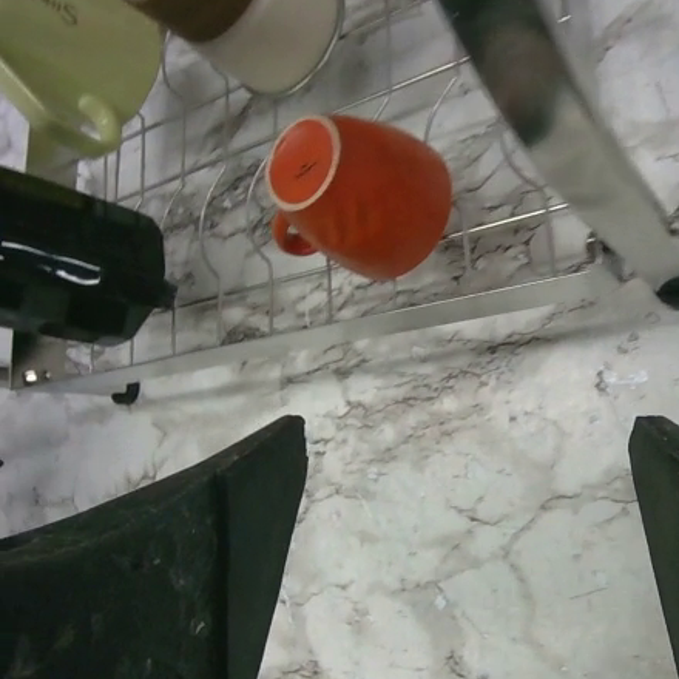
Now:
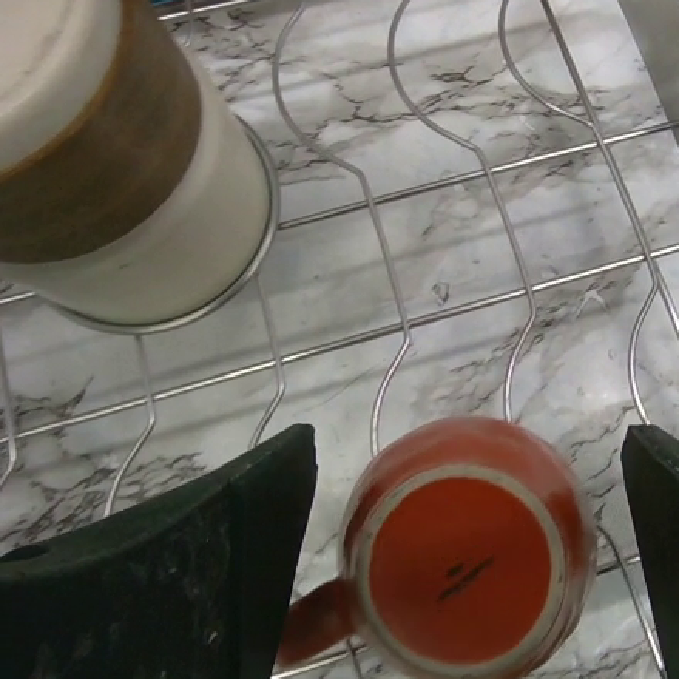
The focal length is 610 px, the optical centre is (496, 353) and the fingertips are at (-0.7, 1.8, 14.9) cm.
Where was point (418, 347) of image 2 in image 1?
[444, 125]
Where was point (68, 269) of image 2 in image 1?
[216, 47]
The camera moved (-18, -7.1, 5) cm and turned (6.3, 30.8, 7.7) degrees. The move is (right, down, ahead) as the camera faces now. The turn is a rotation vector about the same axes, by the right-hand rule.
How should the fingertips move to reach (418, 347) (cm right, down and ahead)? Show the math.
In image 1: (444, 125)
Lens distortion: small
With the camera's turn undone = (444, 125) rotated by (-6.3, -30.8, -7.7) degrees = (34, 192)
Shift in x = 34 − 418 = -384 px
Pixels from centre = 34 − 496 = -462 px
Depth = (focal length × move right − pixels from centre × move ahead) / shift = (610 × (-18) − (-462) × 5) / (-384) = (-10980 − (-2310)) / (-384) = -8670 / (-384) = 22.6 cm
Right of the camera = (x − centre x) × depth / focal length = (418 − 496) × 22.6 / 610 = -2.9 cm
Down from the camera = (y − centre y) × depth / focal length = (347 − 353) × 22.6 / 610 = -0.2 cm
From the fingertips = (right, down, depth) − fingertips = (-2.9, -0.2, 22.6) − (-0.7, 1.8, 14.9) = (-2.2, -2.0, 7.7) cm
Between the fingers? no
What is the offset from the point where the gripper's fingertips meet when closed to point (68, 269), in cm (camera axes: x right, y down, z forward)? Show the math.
In image 1: (216, 47)
Lens distortion: small
With the camera's turn undone = (216, 47) rotated by (-6.3, -30.8, -7.7) degrees = (-414, 63)
Shift in x = -414 − 68 = -482 px
Pixels from centre = -414 − 496 = -910 px
Depth = (focal length × move right − pixels from centre × move ahead) / shift = (610 × (-18) − (-910) × 5) / (-482) = (-10980 − (-4550)) / (-482) = -6430 / (-482) = 13.3 cm
Right of the camera = (x − centre x) × depth / focal length = (68 − 496) × 13.3 / 610 = -9.3 cm
Down from the camera = (y − centre y) × depth / focal length = (269 − 353) × 13.3 / 610 = -1.8 cm
From the fingertips = (right, down, depth) − fingertips = (-9.3, -1.8, 13.3) − (-0.7, 1.8, 14.9) = (-8.6, -3.6, -1.6) cm
Between the fingers? no
